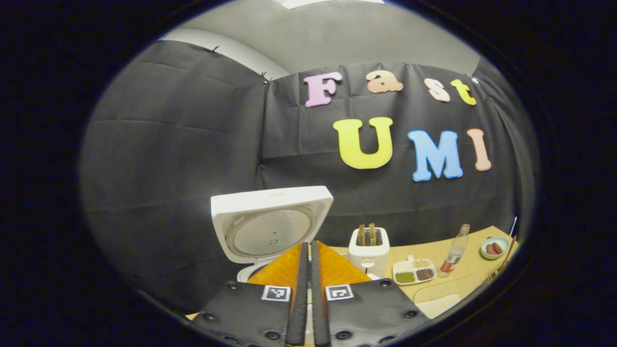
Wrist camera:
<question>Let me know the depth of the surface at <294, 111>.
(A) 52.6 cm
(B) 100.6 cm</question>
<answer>(B)</answer>
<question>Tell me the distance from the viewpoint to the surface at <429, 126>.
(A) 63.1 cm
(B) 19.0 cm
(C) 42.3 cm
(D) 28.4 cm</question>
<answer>(A)</answer>
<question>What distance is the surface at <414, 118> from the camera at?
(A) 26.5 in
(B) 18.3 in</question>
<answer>(A)</answer>
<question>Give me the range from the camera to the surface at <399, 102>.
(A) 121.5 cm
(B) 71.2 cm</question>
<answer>(B)</answer>
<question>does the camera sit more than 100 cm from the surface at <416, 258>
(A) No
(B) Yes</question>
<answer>(A)</answer>
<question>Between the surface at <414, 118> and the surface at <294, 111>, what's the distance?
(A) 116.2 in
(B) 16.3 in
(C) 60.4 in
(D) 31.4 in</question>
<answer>(D)</answer>
